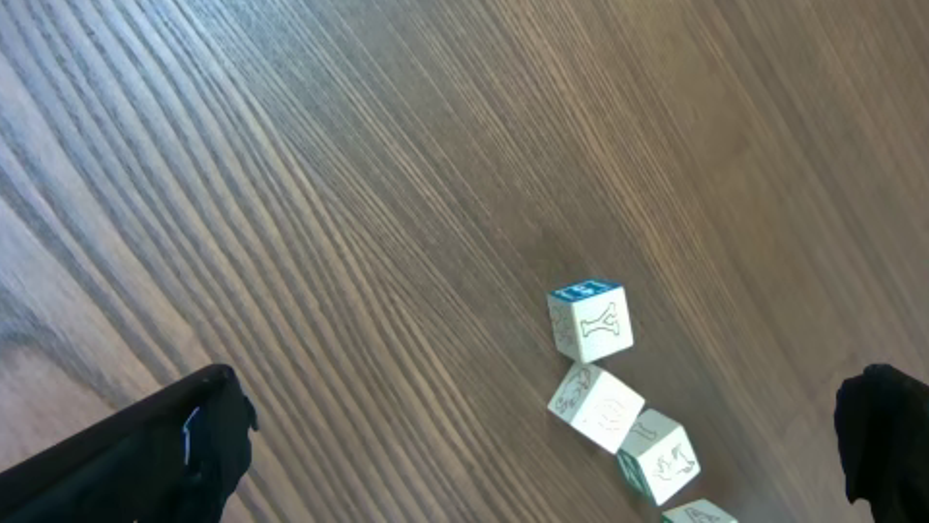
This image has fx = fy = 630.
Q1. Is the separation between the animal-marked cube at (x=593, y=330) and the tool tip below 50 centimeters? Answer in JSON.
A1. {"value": true}

